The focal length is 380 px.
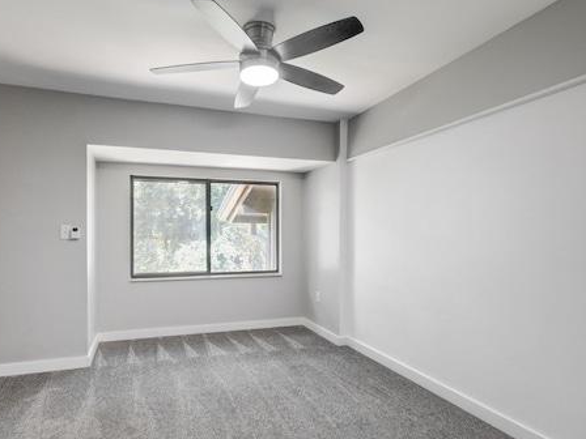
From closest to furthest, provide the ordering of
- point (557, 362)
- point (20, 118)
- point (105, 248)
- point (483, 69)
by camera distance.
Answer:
point (557, 362), point (483, 69), point (20, 118), point (105, 248)

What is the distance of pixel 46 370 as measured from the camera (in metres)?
3.14

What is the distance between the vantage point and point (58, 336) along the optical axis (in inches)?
126

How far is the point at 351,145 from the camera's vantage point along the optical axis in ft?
13.6

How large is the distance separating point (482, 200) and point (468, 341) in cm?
98

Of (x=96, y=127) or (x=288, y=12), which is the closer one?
(x=288, y=12)

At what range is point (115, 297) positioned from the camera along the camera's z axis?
13.6 ft

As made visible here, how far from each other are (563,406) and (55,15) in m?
3.54

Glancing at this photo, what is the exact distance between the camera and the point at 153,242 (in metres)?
4.45

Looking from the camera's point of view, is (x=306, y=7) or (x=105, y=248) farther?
(x=105, y=248)

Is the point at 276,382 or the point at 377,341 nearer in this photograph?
the point at 276,382

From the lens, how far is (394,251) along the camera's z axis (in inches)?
136

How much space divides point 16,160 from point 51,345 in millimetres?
1636

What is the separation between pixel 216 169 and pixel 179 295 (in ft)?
5.29

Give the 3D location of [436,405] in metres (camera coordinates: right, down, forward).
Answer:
(1.02, 1.33, 2.70)

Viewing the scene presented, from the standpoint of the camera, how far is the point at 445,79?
290 centimetres

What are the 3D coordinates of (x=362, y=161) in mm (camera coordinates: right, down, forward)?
(711, -590, 3985)

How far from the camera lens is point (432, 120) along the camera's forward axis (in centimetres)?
302

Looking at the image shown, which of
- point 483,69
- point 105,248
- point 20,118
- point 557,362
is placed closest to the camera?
point 557,362

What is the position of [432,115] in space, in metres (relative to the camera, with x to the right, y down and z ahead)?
(1.06, -0.79, 3.03)

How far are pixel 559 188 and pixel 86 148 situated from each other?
11.7ft

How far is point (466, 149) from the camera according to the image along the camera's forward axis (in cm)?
276

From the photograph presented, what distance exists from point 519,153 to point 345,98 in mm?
1631
